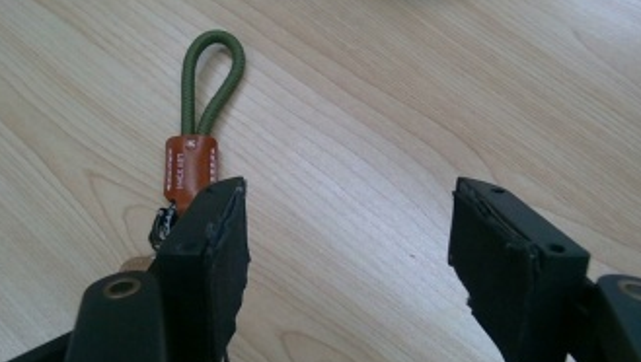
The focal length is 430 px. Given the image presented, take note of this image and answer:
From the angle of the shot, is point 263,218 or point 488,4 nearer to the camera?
point 263,218

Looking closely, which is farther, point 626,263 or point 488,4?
point 488,4

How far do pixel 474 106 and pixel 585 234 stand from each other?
0.275 feet

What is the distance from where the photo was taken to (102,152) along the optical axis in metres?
0.221

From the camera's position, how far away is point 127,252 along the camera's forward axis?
20.5 cm

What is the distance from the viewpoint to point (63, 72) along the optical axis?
23.7 centimetres

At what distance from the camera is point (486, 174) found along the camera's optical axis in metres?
0.217

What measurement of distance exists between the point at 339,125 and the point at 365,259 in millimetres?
72

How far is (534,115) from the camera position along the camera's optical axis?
8.93 inches

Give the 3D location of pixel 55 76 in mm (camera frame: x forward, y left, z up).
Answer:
(237, 151, 59)

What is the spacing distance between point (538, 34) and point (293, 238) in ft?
0.595

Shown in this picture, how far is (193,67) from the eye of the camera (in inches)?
8.80

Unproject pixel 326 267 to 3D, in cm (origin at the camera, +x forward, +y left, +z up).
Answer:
(20.2, -0.3, -4.1)

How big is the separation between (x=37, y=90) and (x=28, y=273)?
10.3 cm

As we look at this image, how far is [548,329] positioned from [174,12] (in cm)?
25.1

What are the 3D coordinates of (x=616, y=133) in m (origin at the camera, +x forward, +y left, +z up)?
(0.224, -0.155, 0.025)

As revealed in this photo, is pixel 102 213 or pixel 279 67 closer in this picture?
pixel 102 213

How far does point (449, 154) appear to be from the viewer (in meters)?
0.220

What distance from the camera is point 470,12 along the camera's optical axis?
0.248m

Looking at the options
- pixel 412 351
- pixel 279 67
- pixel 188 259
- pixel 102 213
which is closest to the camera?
pixel 188 259

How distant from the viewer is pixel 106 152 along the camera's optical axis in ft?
0.726

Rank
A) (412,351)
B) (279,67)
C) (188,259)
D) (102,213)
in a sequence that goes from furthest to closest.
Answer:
(279,67) > (102,213) > (412,351) > (188,259)

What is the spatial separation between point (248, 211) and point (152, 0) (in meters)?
0.146
